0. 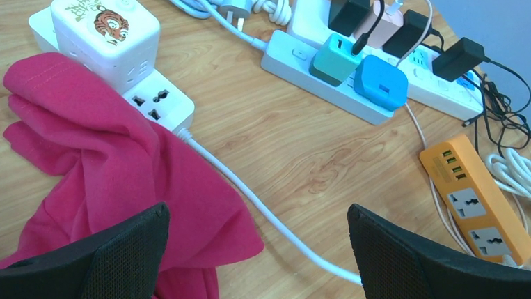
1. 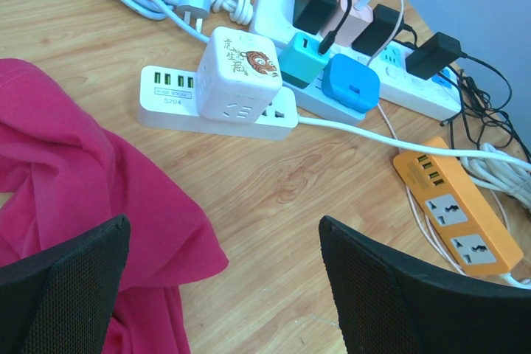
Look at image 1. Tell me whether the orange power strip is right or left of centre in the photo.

right

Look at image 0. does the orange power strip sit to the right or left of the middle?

right

